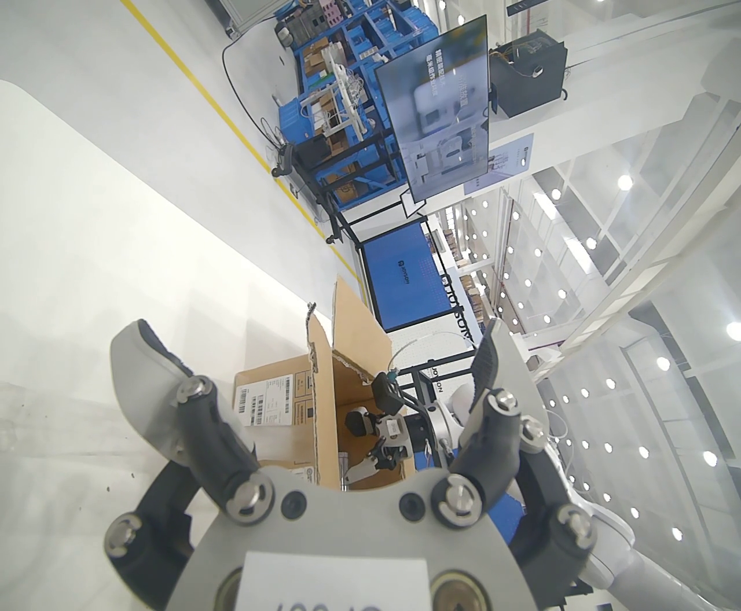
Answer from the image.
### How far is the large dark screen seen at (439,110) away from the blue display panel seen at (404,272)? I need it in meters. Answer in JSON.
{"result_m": 1.950}

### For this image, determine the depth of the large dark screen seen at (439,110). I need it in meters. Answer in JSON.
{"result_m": 2.188}

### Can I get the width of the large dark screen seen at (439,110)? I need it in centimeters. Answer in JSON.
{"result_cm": 81.4}

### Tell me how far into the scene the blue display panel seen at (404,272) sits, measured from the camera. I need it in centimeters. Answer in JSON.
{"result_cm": 379.2}

